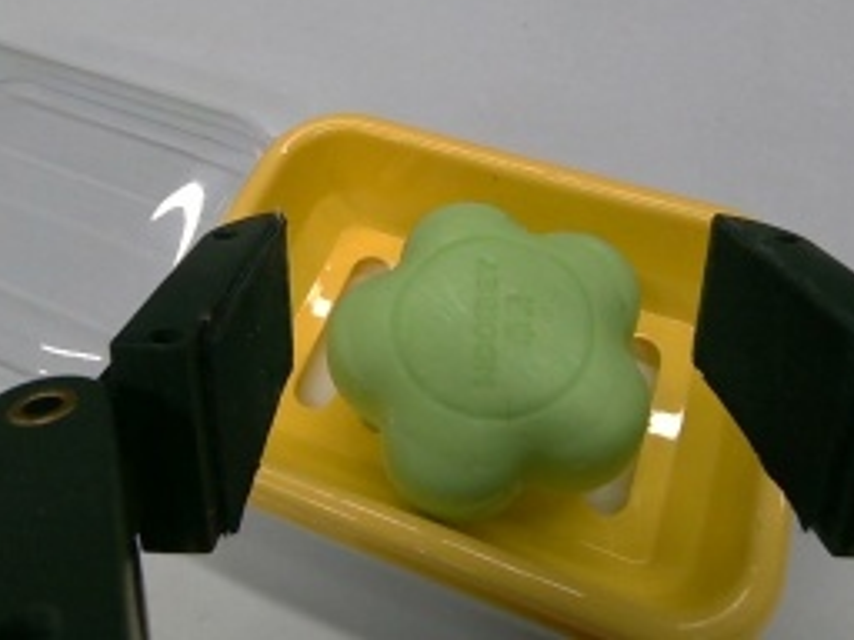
How far back from the lens is the green flower-shaped soap in centimeters? Answer in JSON. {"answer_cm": 13.4}
Camera distance of the yellow dish in centimeters? Answer in JSON. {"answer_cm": 14.9}
What width must the gripper clear to close on the green flower-shaped soap in centimeters? Answer in JSON. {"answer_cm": 6.1}
